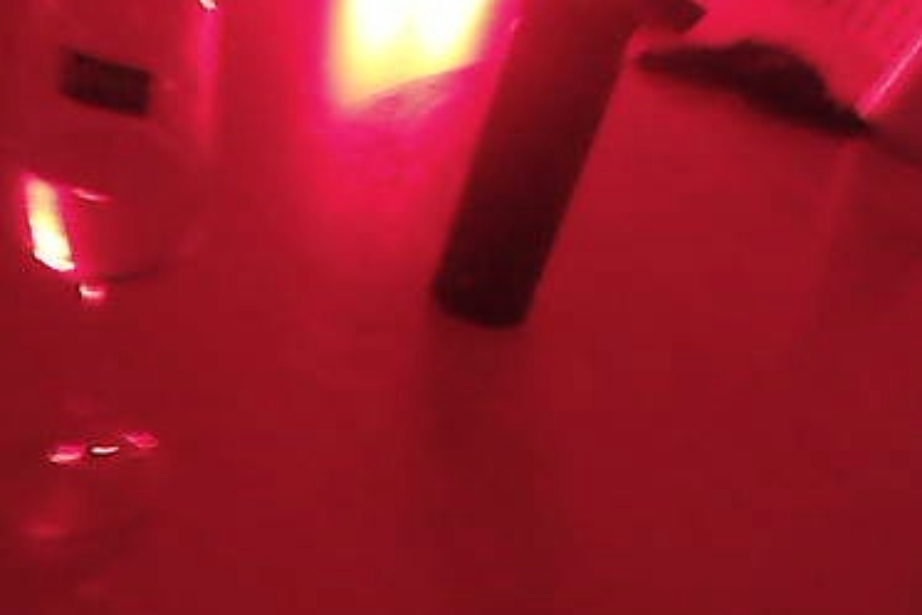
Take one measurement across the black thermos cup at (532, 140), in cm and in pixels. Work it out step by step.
Actual size ~ 5.9 cm
Edge pixels: (485, 124), (585, 159)
Size in pixels = sqrt((585 - 485)**2 + (159 - 124)**2) = 106 px
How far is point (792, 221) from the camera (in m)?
0.912
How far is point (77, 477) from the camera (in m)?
0.504
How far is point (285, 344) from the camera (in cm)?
61.9
